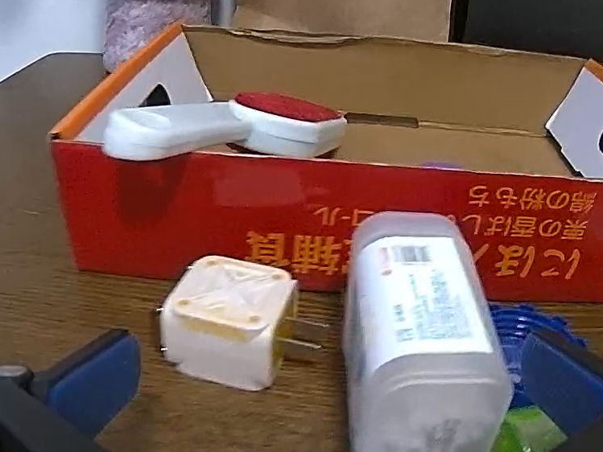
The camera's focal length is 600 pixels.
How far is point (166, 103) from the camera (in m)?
0.377
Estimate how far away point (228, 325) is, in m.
0.206
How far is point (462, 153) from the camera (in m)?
0.431
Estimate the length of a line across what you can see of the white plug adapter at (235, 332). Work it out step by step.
Actual size ~ 4.9 cm
Edges: (223, 385), (252, 263)
Size in the image = sqrt((252 - 223)**2 + (385 - 263)**2) = 125 px
